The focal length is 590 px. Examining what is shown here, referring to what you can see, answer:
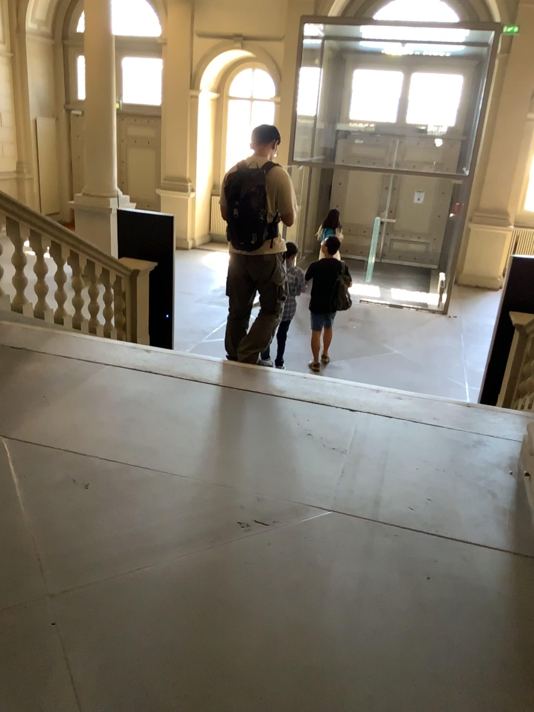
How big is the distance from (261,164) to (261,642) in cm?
289

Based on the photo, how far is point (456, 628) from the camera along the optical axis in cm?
195

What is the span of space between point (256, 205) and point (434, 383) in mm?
2070

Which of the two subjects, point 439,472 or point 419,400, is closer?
point 439,472

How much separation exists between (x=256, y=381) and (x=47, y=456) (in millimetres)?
1406

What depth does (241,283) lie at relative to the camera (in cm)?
416

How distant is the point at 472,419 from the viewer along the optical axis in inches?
135

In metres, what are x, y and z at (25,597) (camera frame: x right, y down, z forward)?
(-0.79, 0.82, 1.93)

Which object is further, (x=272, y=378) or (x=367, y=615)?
(x=272, y=378)

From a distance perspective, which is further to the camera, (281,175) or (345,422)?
(281,175)

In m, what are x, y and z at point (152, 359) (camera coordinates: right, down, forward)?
(-0.74, 0.07, 3.89)

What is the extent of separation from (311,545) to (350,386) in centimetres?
156

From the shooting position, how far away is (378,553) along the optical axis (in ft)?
7.46

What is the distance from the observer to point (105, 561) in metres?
2.11

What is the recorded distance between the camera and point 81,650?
1.76 m

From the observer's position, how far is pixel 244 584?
2068 mm

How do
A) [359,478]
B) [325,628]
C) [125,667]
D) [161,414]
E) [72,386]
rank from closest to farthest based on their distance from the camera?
[125,667], [325,628], [359,478], [161,414], [72,386]

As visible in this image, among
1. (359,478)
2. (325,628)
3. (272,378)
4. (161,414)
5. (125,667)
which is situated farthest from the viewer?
(272,378)

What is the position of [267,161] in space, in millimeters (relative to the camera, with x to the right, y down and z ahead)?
(7, -1215, 3836)

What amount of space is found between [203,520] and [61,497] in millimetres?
600

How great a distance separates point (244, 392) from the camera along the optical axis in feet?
11.8

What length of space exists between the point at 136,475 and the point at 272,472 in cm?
63

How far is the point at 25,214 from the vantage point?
468 cm
